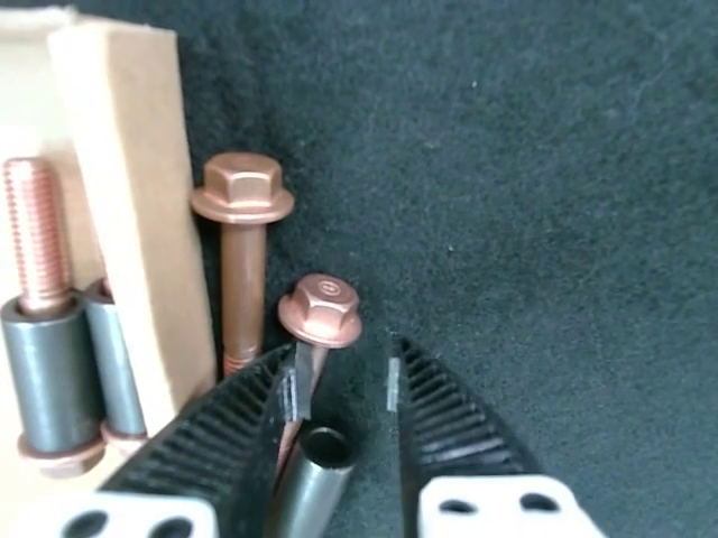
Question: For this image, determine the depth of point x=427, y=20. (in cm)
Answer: 10.9 cm

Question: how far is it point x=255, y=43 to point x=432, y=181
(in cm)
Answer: 5.1 cm

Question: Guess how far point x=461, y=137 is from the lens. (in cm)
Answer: 12.0 cm

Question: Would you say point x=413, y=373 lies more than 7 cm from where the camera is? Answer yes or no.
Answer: yes

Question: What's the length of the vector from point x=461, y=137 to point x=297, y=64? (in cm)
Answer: 4.1 cm

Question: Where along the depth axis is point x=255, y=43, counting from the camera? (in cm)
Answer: 11.0 cm

